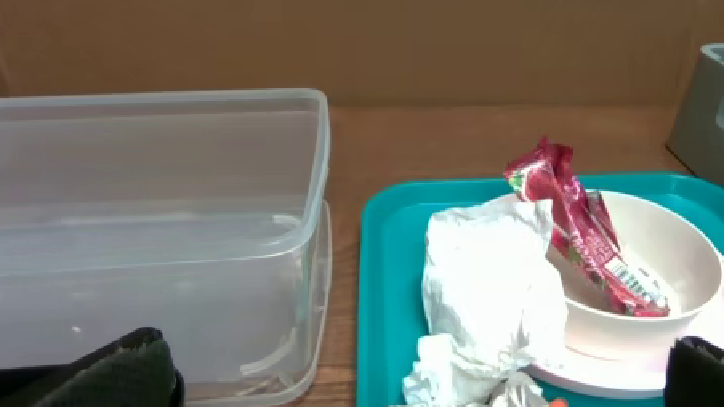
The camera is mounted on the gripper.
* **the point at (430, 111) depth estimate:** 60.0 cm
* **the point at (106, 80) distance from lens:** 62.5 cm
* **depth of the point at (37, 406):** 7.1 cm
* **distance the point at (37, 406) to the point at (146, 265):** 16.9 cm
